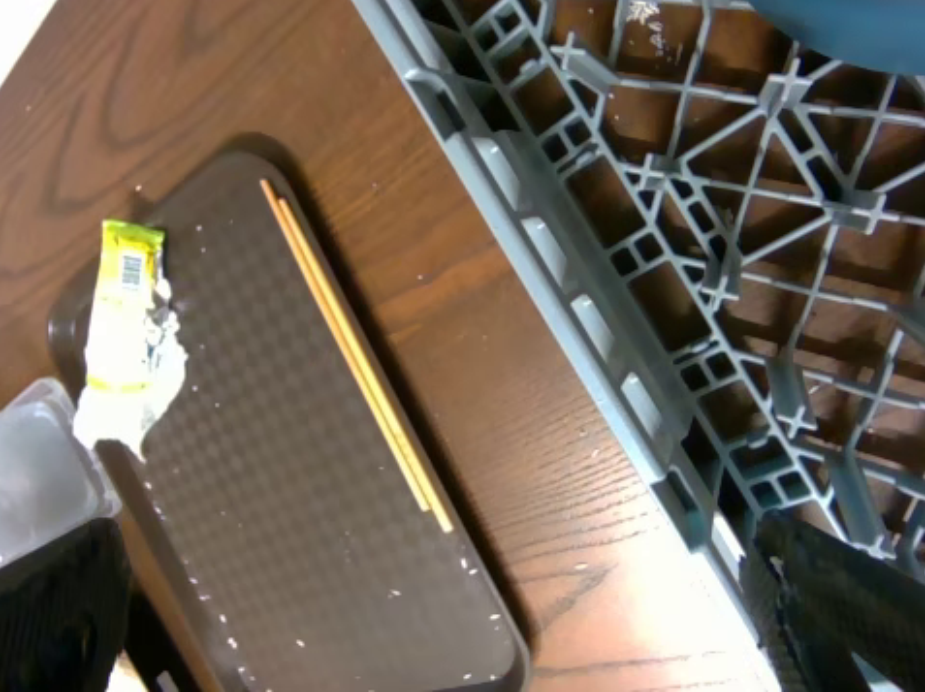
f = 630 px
To line up with the brown tray at (340,597), the gripper must shift left.
The forward distance from the fingertips along the gripper's axis to the brown tray at (340,597) is 273 mm.
To bring the jaws onto the brown tray at (340,597) vertically in the wrist view, the gripper should travel 297 mm down.
